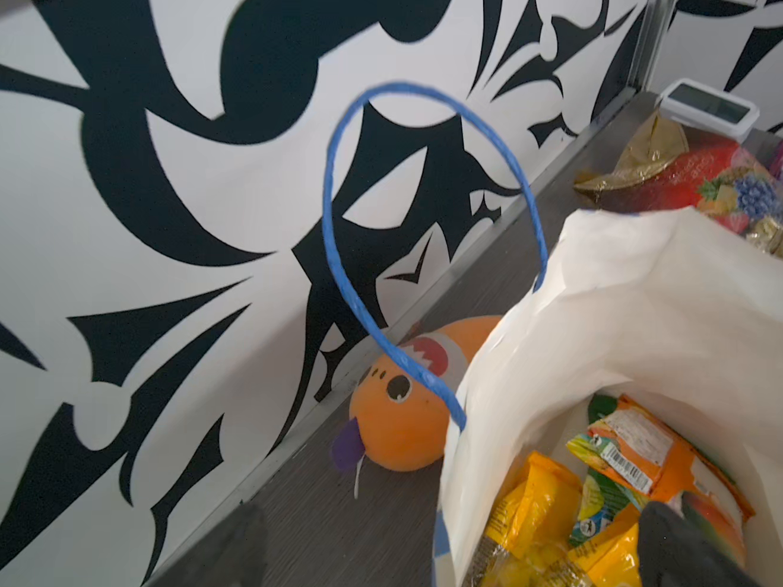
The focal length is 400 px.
Question: Are my fingertips within 12cm of the orange plush toy located at (400,418)? (Y/N)
Answer: N

